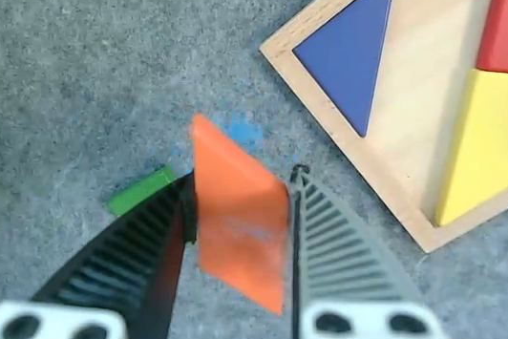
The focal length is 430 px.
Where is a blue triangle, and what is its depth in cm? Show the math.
Position in the image: (341, 54)
Opposite edges: (305, 40), (380, 54)
Size in the image = sqrt((380 - 305)**2 + (54 - 40)**2) = 76 px
Actual size ~ 3.0 cm
Distance = focal length * actual size / size in the image = 430 * 3.0 / 76 = 17.0 cm
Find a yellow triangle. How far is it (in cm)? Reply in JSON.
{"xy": [485, 167], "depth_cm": 17.8}
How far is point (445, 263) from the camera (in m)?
0.201
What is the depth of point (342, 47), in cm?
17.3
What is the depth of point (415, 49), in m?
0.177
